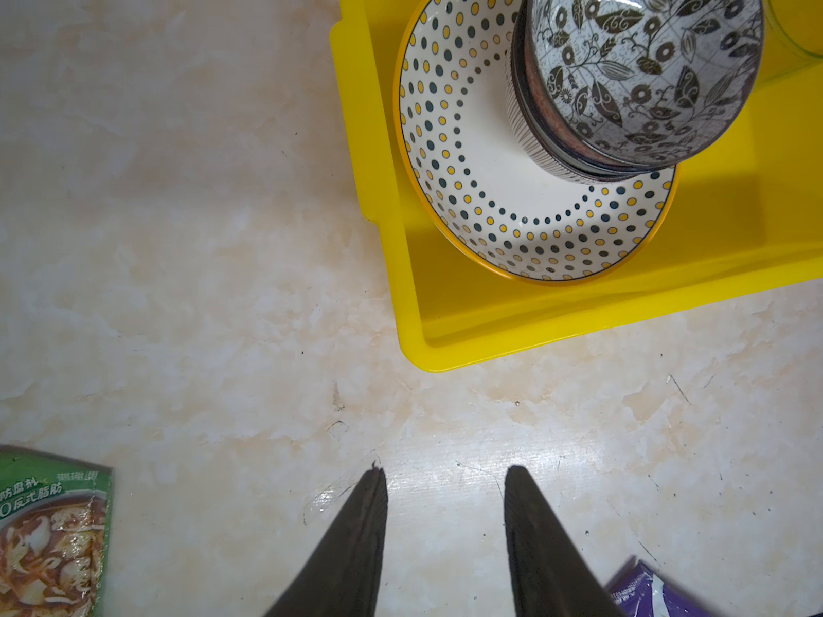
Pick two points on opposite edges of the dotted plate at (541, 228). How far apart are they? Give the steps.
Real size ≈ 18.9 cm
Edge pixels: (405, 34), (618, 264)
Size in the image = √((618 − 405)² + (264 − 34)²) = 313 px
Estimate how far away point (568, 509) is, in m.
0.295
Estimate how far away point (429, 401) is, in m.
0.273
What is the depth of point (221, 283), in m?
0.247
